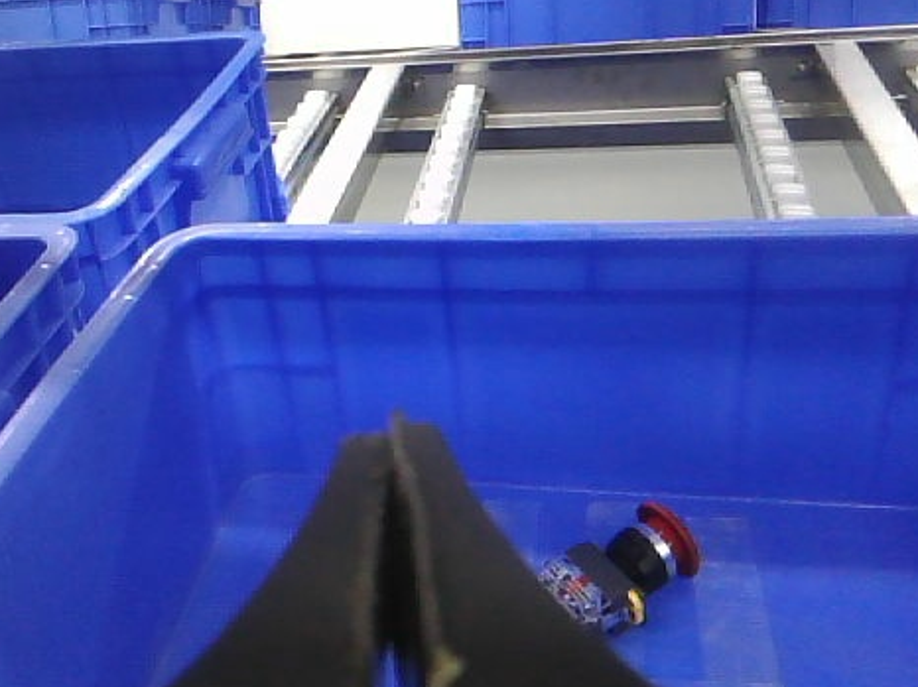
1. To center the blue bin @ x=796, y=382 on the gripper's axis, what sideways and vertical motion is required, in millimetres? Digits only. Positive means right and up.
(195, -156)
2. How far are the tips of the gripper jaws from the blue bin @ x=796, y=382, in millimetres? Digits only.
400
